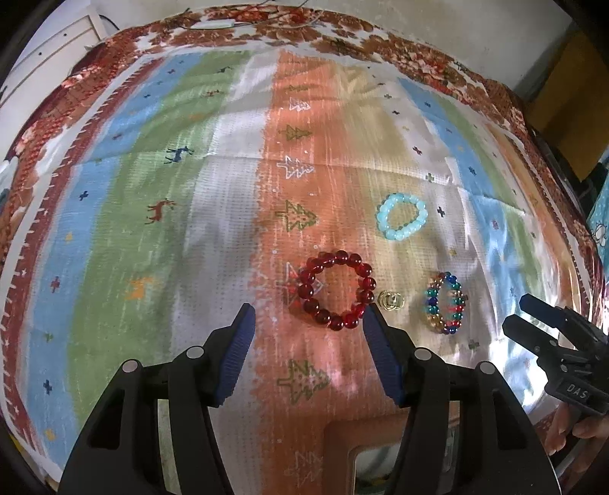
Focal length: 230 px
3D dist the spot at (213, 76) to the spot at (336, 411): 52.5 cm
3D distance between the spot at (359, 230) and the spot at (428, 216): 10.6 cm
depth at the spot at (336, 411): 16.1 cm
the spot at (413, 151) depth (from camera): 31.6 cm
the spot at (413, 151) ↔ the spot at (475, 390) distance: 34.9 cm
